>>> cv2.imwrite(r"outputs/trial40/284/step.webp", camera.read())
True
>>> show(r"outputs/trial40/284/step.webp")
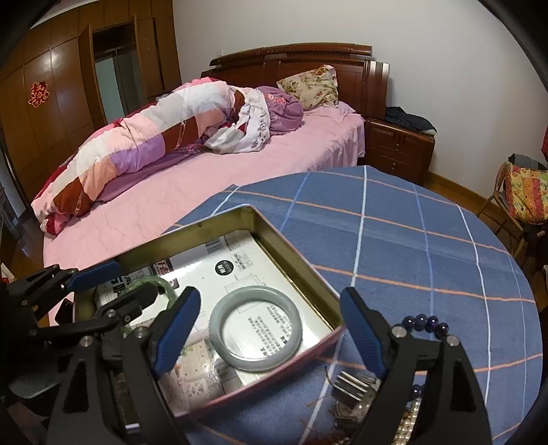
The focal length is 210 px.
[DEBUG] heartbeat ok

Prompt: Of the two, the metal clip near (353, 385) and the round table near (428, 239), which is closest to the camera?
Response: the metal clip

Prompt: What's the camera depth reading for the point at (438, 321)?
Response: 13.2 centimetres

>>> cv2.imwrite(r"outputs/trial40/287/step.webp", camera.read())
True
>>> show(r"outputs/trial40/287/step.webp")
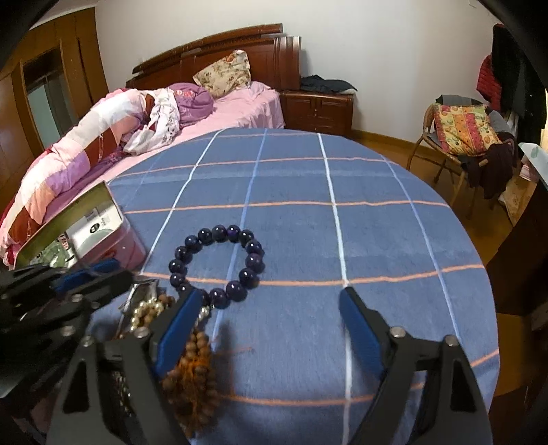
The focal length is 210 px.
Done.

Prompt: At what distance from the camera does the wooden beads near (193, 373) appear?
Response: 10.4 centimetres

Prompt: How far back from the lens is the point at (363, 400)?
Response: 9.0 centimetres

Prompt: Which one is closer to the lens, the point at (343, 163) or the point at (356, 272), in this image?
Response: the point at (356, 272)

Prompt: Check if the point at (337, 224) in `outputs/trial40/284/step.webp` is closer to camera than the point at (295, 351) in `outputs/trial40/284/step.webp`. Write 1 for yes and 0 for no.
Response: 0

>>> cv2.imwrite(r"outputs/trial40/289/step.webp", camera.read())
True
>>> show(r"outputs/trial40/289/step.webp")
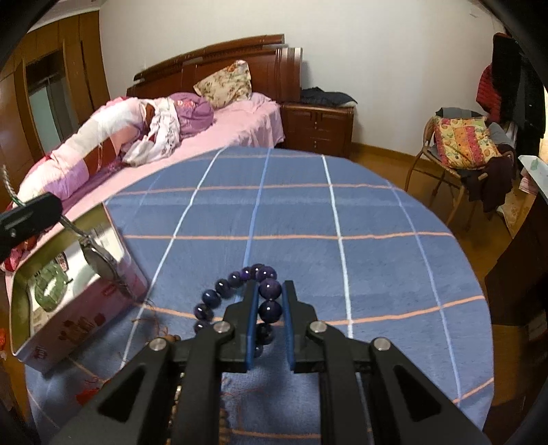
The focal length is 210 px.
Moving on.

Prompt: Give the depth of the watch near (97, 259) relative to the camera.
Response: 11.7 centimetres

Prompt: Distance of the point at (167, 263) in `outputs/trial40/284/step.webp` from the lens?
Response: 19.9 centimetres

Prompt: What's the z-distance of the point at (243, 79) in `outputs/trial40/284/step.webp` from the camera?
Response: 165.9 centimetres

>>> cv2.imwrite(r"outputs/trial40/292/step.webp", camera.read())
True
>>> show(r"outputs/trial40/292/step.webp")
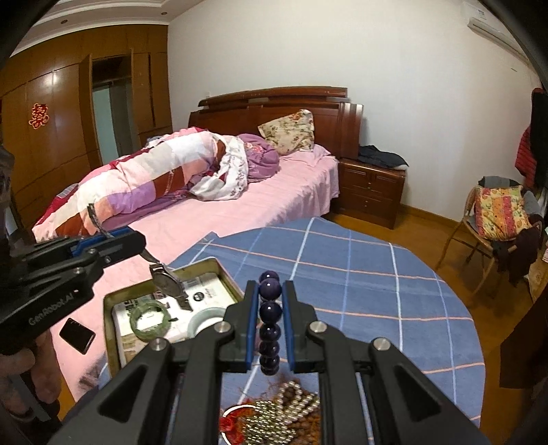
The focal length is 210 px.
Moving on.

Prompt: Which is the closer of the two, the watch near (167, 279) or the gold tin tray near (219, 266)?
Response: the watch

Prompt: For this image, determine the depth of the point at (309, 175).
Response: 124.7 centimetres

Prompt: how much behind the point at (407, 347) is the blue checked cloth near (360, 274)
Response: 12.3 centimetres

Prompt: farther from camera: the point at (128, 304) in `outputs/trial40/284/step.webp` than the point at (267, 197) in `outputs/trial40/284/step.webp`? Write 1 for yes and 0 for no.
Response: 0

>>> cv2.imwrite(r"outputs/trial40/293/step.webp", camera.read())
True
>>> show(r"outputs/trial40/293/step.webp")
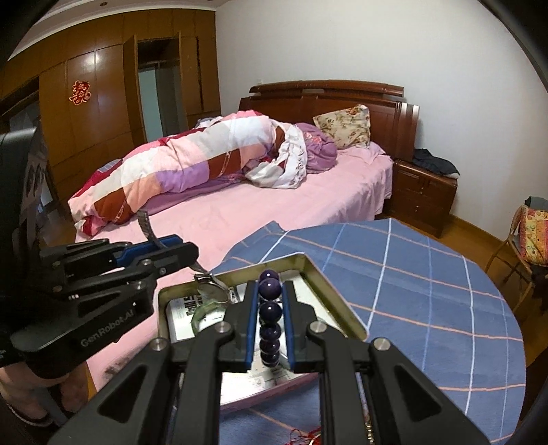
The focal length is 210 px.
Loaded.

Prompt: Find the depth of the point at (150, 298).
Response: 9.4 centimetres

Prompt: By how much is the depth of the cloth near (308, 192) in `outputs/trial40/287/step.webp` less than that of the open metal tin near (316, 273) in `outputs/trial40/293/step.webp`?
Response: 3.6 centimetres

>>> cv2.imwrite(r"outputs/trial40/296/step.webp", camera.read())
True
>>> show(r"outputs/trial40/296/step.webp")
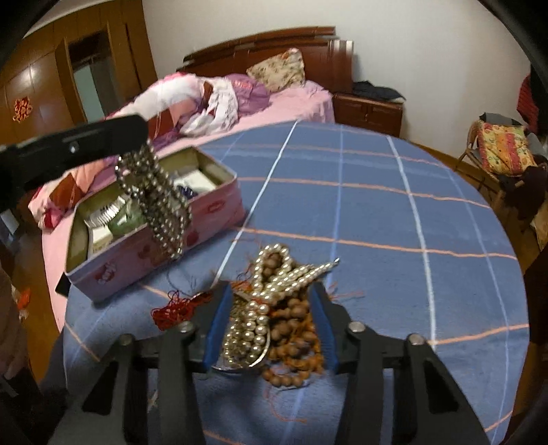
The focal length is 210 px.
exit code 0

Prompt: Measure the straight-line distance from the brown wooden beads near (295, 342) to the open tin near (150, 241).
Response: 14.2 centimetres

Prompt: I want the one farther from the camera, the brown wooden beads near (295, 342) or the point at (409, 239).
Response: the point at (409, 239)

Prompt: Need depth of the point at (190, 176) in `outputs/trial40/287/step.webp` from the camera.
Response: 27.3 centimetres

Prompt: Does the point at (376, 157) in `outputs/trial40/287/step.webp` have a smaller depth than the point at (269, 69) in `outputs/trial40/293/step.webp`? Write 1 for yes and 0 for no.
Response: 1

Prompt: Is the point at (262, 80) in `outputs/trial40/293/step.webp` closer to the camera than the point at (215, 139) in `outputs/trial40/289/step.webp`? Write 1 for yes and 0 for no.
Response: 0

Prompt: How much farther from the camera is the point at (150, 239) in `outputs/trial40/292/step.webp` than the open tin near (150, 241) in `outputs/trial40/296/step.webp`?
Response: 53.3 centimetres

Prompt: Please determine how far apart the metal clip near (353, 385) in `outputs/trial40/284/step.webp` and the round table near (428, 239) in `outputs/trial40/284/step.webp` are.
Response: 20.3 centimetres

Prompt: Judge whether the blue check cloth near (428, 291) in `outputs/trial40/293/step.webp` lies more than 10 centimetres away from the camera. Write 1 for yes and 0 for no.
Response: 1

